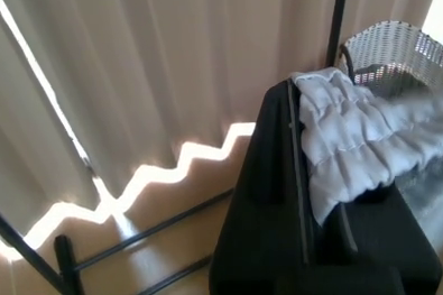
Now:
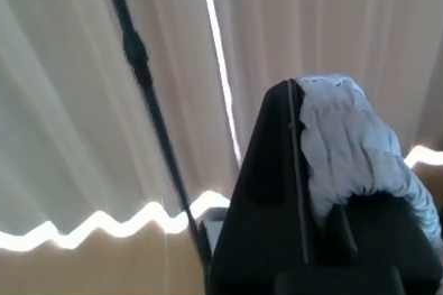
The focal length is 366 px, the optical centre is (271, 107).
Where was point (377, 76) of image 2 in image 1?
[224, 39]
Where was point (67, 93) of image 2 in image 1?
out of view
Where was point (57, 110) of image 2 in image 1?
out of view
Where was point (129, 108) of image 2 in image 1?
out of view
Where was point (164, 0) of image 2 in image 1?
out of view
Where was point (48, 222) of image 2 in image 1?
out of view
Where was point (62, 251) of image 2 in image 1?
out of view
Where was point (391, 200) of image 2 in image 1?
on the gripper
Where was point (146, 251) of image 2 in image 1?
out of view
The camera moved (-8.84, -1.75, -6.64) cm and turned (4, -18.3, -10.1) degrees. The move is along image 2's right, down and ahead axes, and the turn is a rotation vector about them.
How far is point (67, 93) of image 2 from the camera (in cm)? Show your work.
Match in image 1: out of view, so can't triangulate
Depth ≈ 86.6 cm
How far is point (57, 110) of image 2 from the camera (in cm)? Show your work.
Match in image 1: out of view, so can't triangulate
Depth ≈ 89.4 cm
